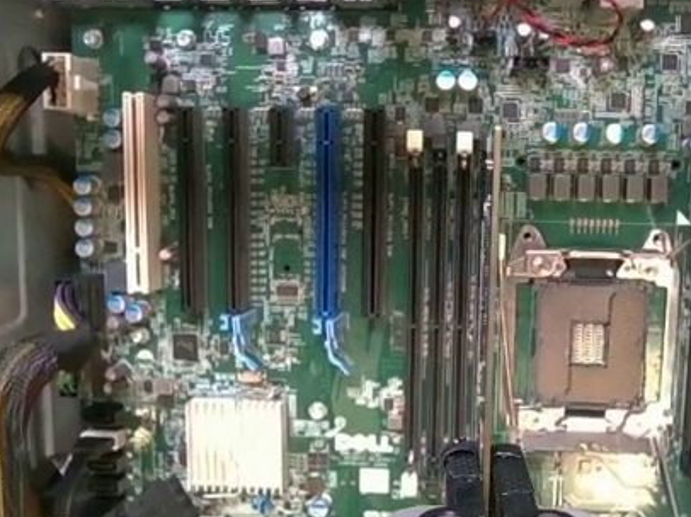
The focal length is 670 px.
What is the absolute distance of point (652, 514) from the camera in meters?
0.288

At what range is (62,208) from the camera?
31.5cm

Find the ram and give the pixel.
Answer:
(494, 278)

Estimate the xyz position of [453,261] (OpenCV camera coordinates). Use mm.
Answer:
(48, 1, 290)

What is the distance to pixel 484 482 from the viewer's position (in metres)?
0.136

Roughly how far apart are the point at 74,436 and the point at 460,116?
230 millimetres

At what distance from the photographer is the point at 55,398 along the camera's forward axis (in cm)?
31.9

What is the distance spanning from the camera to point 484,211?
0.930 ft

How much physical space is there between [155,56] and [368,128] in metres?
0.095

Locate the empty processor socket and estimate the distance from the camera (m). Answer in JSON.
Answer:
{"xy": [584, 346], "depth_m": 0.285}

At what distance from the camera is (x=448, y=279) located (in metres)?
0.291

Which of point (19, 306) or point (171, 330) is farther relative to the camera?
point (171, 330)

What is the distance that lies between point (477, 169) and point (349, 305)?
82 millimetres

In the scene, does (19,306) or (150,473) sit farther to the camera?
(150,473)

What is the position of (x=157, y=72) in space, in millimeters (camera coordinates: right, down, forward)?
(-81, -81, 305)

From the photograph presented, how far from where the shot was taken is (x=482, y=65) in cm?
28.3

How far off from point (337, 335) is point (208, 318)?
0.198 ft

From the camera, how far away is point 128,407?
1.064 ft
